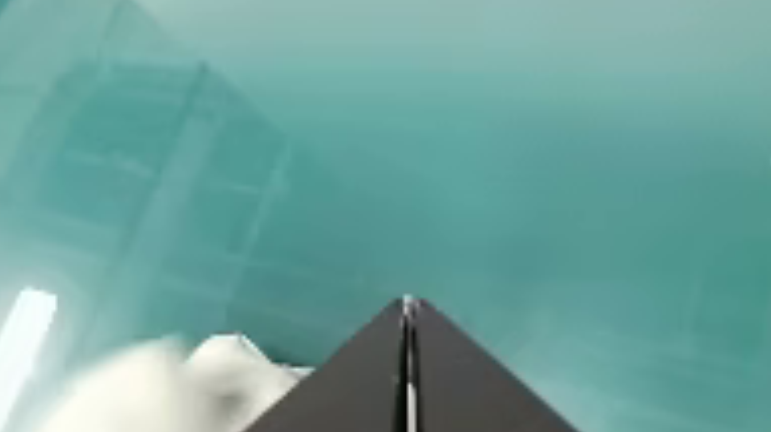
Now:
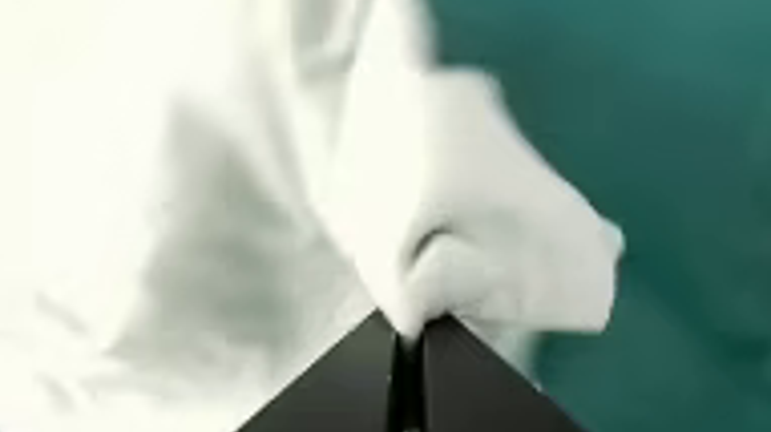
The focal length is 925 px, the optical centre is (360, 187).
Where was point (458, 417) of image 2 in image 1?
on the gripper
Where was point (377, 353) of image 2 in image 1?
on the gripper
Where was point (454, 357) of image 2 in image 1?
on the gripper
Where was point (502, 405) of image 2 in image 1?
on the gripper
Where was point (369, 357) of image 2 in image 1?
on the gripper
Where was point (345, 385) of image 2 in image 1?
on the gripper
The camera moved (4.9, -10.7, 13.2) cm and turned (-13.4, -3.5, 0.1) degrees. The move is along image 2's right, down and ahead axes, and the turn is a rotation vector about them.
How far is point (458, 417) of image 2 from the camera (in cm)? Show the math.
Match in image 1: it moves with the camera, so can't triangulate
Estimated depth ≈ 11.8 cm
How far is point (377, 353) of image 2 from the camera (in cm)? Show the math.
Match in image 1: it moves with the camera, so can't triangulate
Estimated depth ≈ 14.0 cm
